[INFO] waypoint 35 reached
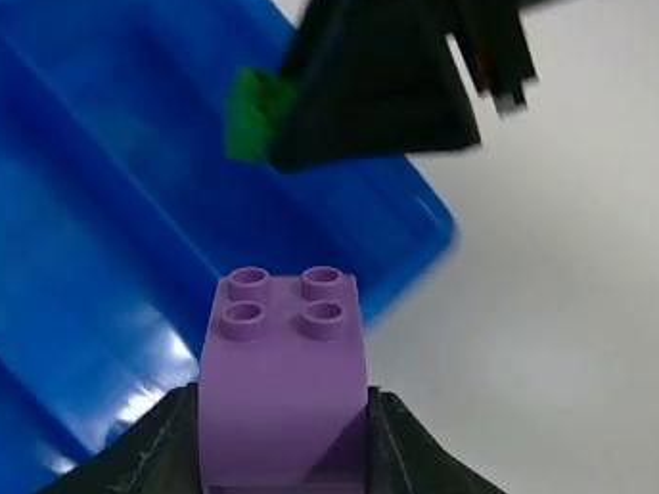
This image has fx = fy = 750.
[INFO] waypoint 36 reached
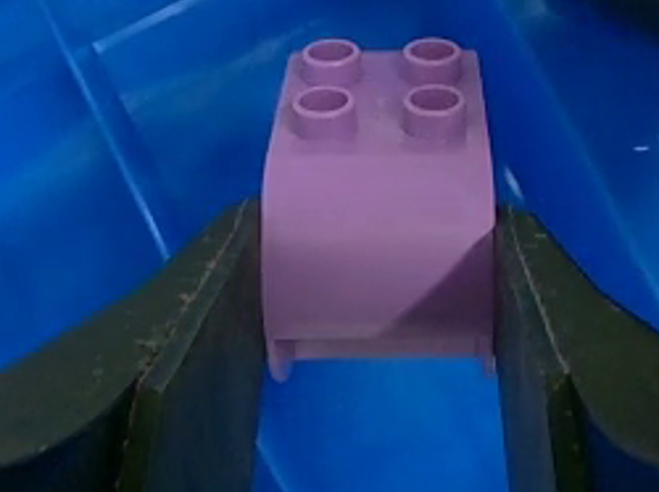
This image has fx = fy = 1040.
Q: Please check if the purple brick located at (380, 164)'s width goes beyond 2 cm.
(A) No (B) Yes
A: (B)
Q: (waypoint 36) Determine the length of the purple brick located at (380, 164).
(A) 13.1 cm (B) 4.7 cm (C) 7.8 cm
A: (B)
